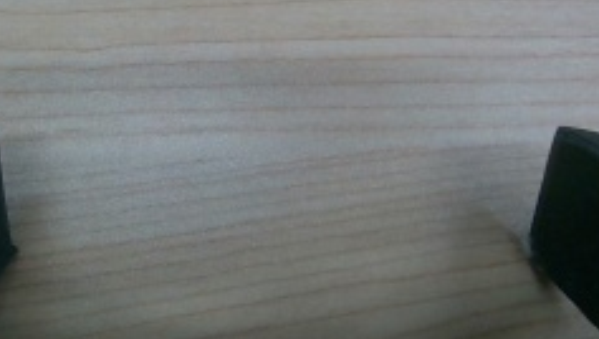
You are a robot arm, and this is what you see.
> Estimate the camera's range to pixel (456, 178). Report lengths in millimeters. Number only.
111
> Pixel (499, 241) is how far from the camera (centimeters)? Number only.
10.8
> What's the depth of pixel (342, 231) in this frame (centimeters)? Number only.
10.4
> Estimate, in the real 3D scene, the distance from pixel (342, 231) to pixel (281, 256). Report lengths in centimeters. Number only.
1.2
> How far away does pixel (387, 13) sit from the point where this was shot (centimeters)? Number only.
12.3
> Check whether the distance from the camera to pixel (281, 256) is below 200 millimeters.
yes
